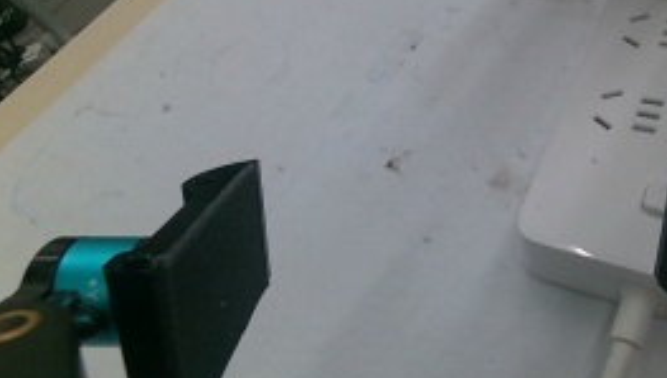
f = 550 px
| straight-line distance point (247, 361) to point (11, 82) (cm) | 177.7 |
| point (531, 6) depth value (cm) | 27.3 |
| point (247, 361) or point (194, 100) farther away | point (194, 100) |
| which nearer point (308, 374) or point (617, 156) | point (617, 156) |
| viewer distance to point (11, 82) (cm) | 172.2 |
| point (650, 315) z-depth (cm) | 16.0 |
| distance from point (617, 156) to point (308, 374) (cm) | 13.8 |
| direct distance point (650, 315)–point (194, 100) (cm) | 26.4 |
